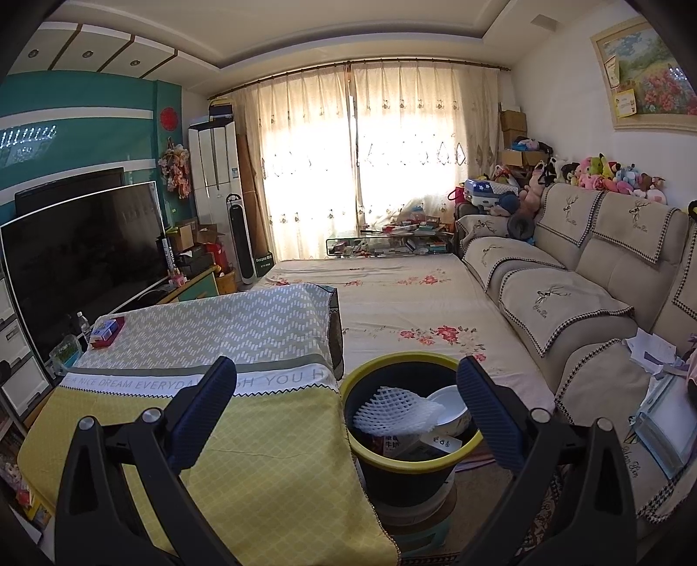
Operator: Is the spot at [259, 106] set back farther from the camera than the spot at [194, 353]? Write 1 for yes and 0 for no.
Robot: 1
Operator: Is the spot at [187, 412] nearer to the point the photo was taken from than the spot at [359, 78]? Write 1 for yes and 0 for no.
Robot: 1
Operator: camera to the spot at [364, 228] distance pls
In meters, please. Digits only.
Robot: 2.88
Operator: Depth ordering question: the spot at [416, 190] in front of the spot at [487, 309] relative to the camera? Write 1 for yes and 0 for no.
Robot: 0
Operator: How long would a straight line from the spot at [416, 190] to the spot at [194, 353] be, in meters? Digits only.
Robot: 2.71
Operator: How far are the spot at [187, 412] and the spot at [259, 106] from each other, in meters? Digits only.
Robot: 3.29
